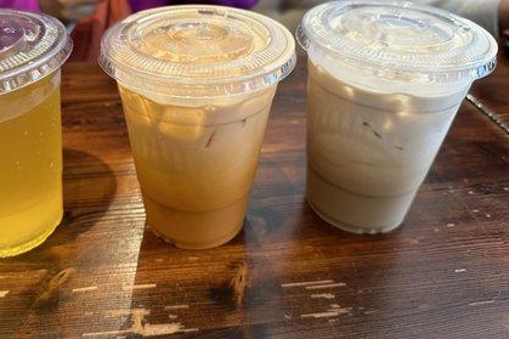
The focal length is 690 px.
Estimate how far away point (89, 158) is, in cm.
45.2
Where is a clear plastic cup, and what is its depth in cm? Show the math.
Location: (197, 111)
Edges: (194, 247), (199, 6)
Size in pixels = √((199 - 194)² + (247 - 6)²) = 241 px
Actual size ≈ 12.6 cm
Distance = focal length · actual size / size in pixels = 690 · 12.6 / 241 = 36.1 cm
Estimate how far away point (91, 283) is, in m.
0.366
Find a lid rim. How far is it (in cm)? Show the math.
Location: (397, 68)
Edges: (298, 27), (495, 58)
Size in pixels = √((495 - 298)² + (58 - 27)²) = 199 px
Actual size ≈ 10.1 cm
Distance = focal length · actual size / size in pixels = 690 · 10.1 / 199 = 35.0 cm
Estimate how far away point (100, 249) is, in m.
0.386
